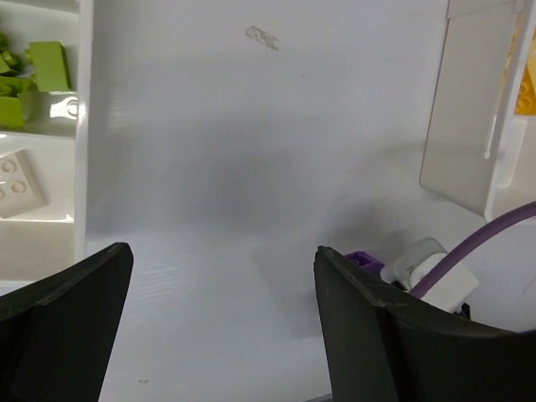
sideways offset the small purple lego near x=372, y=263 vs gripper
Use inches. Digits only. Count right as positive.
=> 5.6
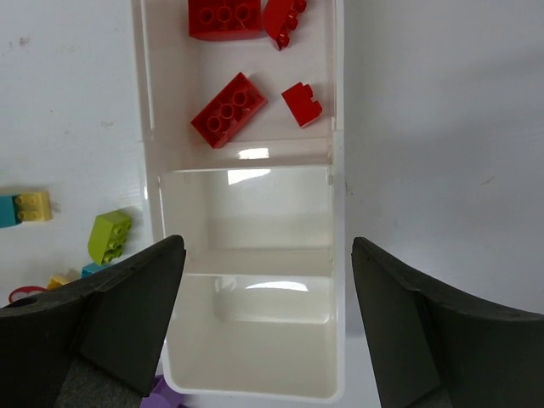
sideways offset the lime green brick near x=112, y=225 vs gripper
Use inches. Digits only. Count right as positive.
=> -6.1
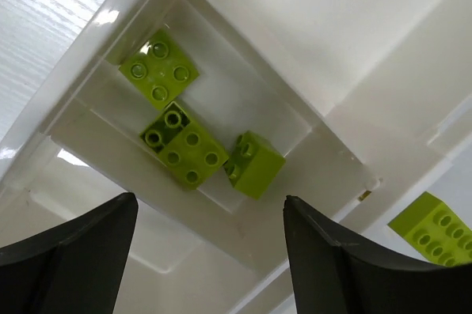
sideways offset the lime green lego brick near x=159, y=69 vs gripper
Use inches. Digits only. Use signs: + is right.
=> -1.0
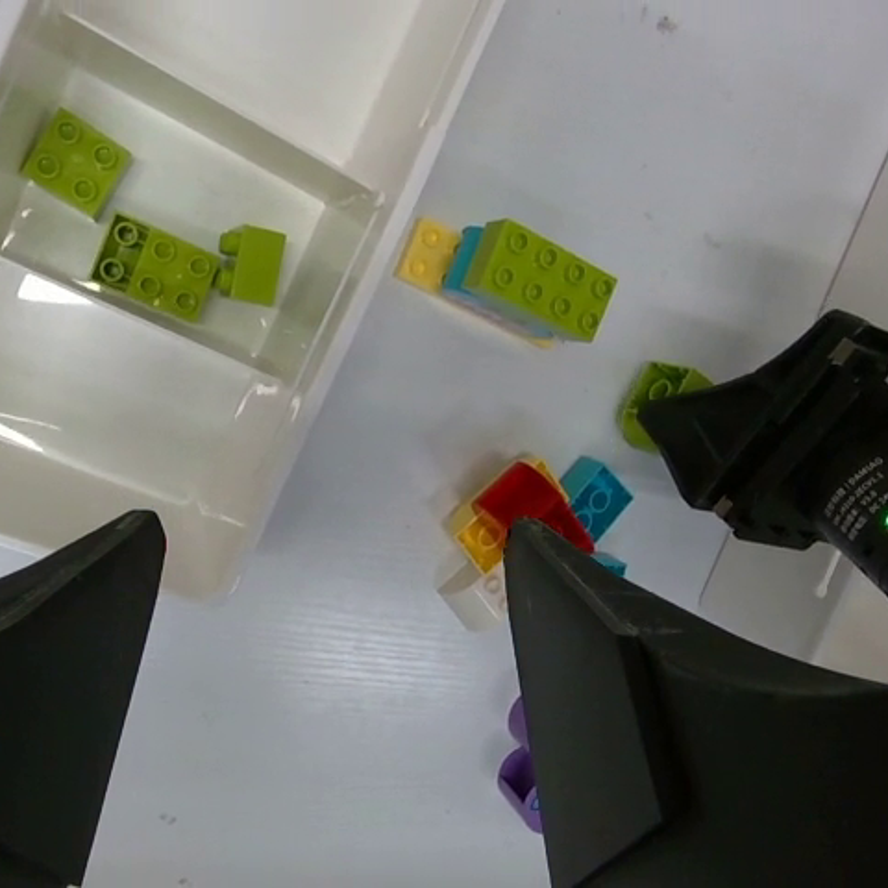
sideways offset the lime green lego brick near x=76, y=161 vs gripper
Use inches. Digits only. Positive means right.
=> -4.2
